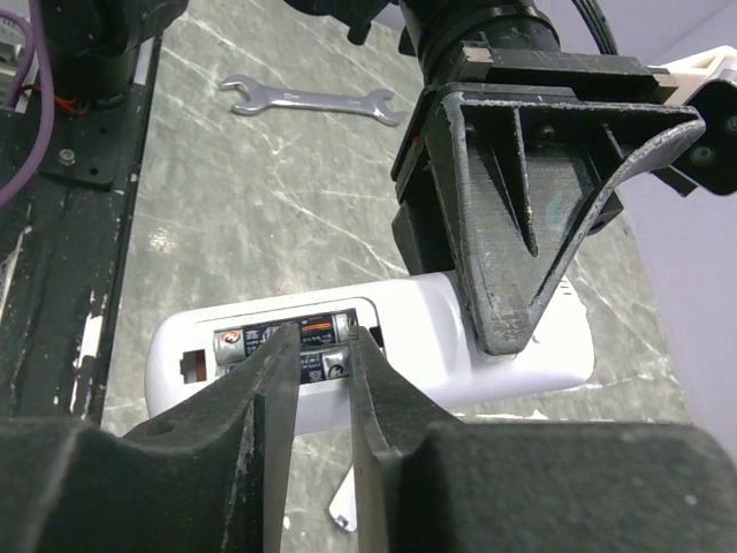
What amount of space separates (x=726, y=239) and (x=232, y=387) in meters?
0.781

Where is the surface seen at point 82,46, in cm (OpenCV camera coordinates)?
(-19.0, -15.3, 31.8)

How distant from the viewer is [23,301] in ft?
1.051

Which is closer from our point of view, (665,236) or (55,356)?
(55,356)

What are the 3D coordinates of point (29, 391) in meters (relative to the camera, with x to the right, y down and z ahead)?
(-0.218, 0.074, 0.305)

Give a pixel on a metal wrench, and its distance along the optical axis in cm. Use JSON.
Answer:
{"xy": [313, 100], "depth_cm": 53.2}

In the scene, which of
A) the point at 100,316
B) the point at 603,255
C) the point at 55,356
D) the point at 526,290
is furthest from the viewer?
the point at 603,255

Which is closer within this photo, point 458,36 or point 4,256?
point 458,36

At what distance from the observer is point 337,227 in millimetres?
490

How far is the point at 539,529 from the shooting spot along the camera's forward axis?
0.098ft

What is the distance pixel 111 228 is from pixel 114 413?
139 mm

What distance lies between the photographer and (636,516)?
3.1 cm

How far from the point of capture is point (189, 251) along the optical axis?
40.0 centimetres

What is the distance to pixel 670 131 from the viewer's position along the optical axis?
179mm

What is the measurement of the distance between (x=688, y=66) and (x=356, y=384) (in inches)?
7.83

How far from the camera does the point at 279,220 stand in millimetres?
457

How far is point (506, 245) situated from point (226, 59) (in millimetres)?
443

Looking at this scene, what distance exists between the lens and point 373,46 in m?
0.632
